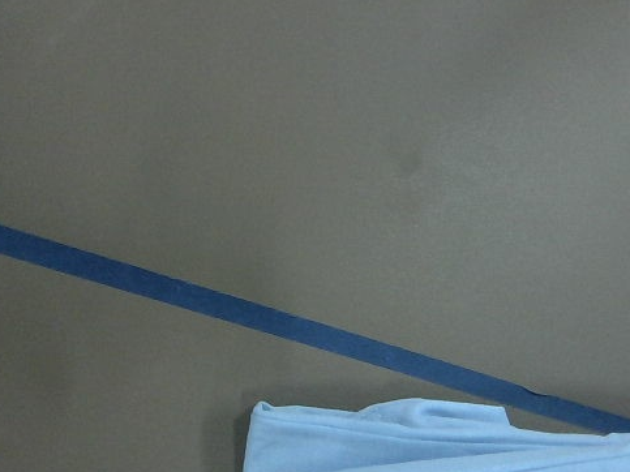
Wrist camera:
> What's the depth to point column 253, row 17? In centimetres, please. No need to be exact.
Point column 253, row 17 sits about 27 centimetres away.
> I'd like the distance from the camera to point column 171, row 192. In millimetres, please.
Roughly 242 millimetres.
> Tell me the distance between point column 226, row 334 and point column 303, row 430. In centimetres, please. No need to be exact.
It comes to 5 centimetres.
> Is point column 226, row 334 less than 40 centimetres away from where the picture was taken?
yes
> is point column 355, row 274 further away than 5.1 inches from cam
yes
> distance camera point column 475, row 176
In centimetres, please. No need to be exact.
Somewhere near 28 centimetres.
